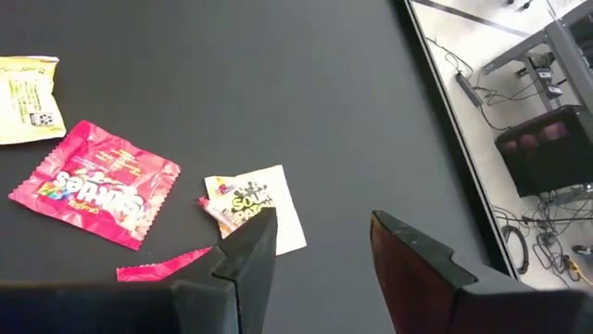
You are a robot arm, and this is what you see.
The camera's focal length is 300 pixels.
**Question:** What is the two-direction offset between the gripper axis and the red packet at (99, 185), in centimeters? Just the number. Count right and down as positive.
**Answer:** -16, 3

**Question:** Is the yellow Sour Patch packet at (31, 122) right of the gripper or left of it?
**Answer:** left

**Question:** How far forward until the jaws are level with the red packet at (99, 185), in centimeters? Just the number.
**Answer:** 11

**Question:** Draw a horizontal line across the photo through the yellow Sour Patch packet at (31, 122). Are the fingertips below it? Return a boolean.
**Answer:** True

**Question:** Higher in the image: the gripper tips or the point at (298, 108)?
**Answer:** The point at (298, 108)

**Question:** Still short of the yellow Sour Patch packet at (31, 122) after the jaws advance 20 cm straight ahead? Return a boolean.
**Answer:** False

